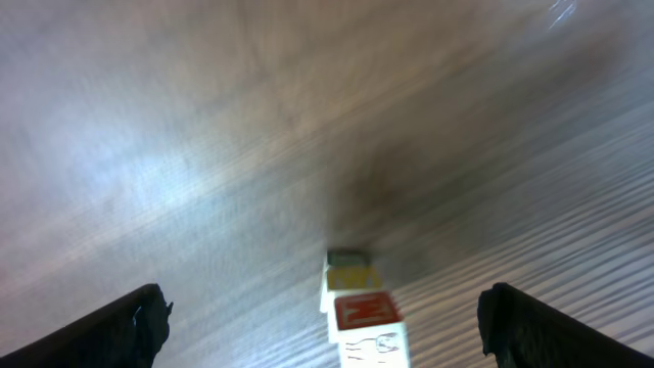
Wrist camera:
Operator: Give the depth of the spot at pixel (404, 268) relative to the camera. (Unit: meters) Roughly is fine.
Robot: 0.24
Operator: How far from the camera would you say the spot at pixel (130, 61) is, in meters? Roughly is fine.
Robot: 0.21
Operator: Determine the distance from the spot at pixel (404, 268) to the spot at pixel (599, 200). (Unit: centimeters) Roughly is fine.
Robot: 15
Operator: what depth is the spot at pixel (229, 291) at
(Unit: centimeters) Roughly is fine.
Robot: 24
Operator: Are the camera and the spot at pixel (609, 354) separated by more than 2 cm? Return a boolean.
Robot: True
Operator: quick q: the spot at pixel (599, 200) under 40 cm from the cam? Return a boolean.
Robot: True
